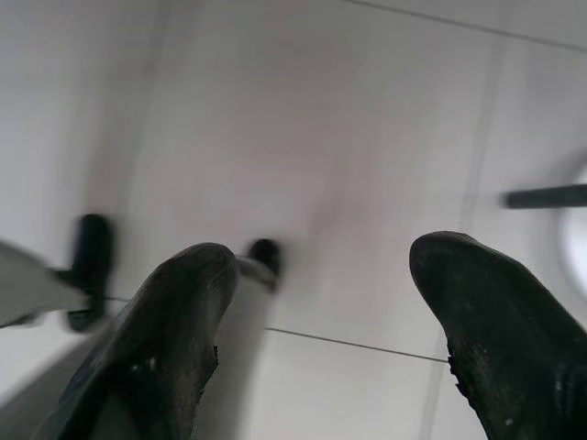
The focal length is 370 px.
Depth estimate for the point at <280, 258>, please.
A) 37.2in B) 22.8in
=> B
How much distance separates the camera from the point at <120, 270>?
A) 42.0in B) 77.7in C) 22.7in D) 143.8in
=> C
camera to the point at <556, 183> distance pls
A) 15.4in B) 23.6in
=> B
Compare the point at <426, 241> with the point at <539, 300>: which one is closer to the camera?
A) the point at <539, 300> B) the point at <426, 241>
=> A
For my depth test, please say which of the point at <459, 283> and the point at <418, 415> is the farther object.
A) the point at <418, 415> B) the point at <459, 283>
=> A
